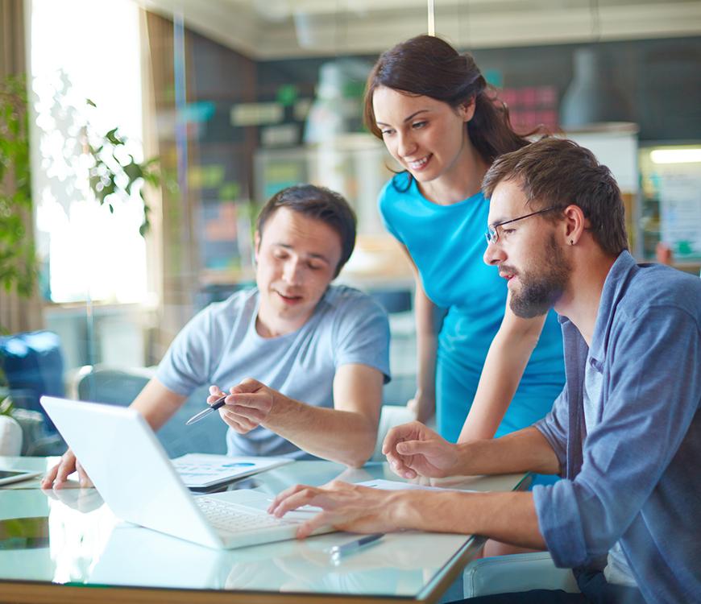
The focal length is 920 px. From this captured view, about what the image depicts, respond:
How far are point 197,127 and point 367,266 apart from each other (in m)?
1.69

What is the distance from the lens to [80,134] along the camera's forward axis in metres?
3.56

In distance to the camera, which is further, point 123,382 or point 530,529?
point 123,382

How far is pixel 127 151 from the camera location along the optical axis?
12.1 feet

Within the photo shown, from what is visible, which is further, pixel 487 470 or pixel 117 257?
pixel 117 257

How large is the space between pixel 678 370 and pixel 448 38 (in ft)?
13.3

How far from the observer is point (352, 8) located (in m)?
5.35

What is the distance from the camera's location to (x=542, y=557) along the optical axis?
1.53 meters

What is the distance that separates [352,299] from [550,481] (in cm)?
57

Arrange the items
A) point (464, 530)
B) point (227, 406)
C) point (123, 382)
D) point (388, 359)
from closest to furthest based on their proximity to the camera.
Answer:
point (464, 530) < point (227, 406) < point (388, 359) < point (123, 382)

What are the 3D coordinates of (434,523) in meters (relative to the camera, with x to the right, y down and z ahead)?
(0.11, 0.28, 1.17)

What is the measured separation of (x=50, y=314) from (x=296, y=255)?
2.85 meters

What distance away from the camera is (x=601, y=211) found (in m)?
1.36

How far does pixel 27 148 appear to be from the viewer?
3465 millimetres

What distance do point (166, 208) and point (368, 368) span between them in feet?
14.0

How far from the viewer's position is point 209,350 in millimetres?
2078

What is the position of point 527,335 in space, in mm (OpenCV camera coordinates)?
(355, 67, 1841)

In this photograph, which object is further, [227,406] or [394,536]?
[227,406]

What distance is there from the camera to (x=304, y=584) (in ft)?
3.22

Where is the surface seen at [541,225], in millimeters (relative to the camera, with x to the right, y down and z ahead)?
(287, -114, 1377)

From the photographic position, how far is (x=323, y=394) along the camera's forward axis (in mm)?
1984

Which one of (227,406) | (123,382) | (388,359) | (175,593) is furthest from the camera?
(123,382)

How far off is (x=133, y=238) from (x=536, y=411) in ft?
11.7
